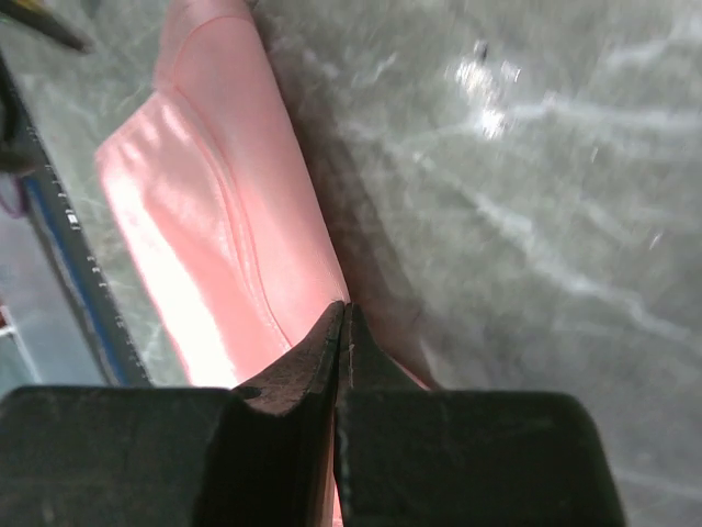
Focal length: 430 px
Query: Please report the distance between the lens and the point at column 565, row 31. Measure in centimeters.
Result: 10.3 cm
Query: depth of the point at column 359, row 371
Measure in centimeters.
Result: 8.7 cm
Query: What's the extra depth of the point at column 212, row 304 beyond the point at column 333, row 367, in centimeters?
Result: 14.1 cm
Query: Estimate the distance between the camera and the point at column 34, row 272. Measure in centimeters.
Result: 51.5 cm
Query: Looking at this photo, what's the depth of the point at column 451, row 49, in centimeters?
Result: 12.2 cm
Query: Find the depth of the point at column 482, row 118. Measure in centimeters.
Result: 12.3 cm
